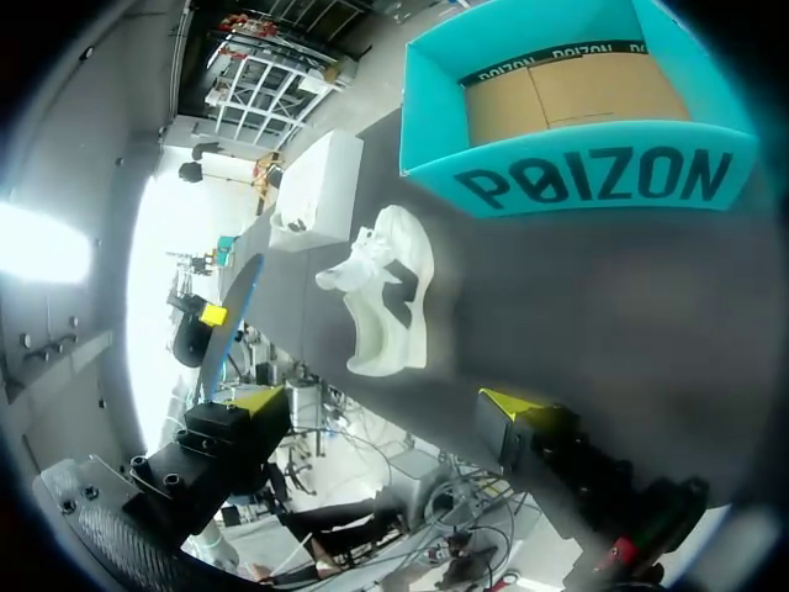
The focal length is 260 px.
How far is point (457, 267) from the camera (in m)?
0.384
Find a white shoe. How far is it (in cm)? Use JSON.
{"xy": [390, 345], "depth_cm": 37.7}
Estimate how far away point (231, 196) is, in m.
4.009
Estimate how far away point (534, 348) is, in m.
0.286
